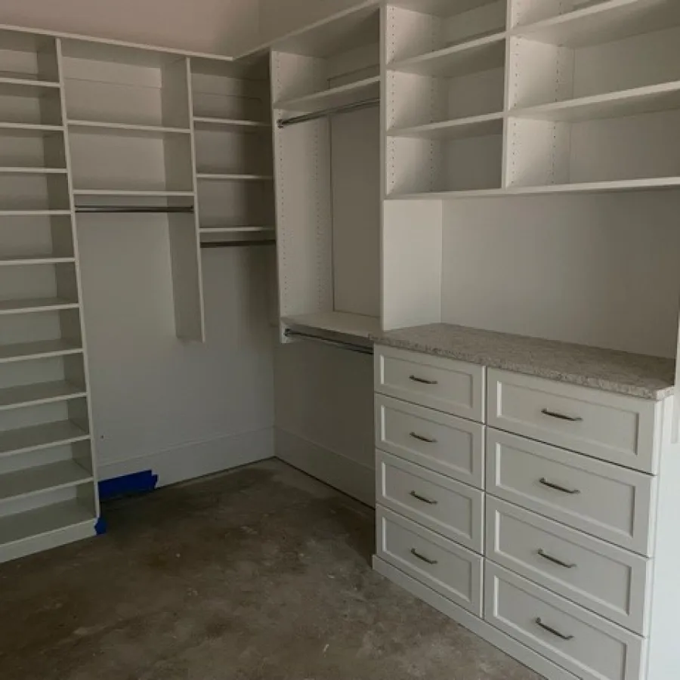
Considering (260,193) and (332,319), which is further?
(260,193)

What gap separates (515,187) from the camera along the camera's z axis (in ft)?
7.74

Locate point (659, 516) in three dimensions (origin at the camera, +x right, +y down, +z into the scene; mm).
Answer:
(931, 513, 2014)

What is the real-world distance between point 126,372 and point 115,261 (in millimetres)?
632

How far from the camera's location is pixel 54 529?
11.0 feet

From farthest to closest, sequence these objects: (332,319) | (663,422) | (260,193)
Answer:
1. (260,193)
2. (332,319)
3. (663,422)

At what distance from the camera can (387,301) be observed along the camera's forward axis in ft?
9.77

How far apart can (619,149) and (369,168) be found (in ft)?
4.47

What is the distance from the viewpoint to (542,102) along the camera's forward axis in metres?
2.44

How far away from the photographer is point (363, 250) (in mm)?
3582

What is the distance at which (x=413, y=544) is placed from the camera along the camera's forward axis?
288cm

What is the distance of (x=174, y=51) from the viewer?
3.41 metres

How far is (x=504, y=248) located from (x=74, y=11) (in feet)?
8.12

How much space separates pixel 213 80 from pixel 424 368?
2.25 m

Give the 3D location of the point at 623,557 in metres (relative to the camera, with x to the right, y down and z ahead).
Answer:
(0.85, 0.65, 2.08)

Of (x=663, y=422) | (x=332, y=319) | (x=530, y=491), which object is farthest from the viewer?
(x=332, y=319)

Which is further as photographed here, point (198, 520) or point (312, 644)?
point (198, 520)

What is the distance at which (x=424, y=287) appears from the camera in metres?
3.10

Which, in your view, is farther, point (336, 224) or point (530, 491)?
point (336, 224)

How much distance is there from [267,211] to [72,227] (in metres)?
1.33

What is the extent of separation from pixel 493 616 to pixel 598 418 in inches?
36.5

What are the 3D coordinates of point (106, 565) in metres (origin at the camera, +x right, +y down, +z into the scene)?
(-1.08, 1.04, 3.20)

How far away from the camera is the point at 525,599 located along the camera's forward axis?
2.43 meters
